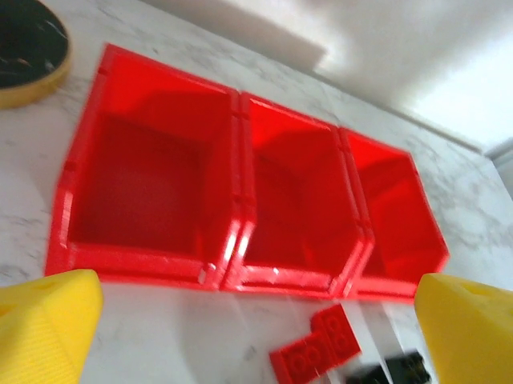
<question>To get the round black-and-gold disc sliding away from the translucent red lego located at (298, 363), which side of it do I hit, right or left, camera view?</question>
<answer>Right</answer>
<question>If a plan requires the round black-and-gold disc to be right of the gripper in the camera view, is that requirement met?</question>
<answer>No</answer>
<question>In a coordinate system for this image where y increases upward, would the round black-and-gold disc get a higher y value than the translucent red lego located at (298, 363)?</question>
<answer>Yes</answer>
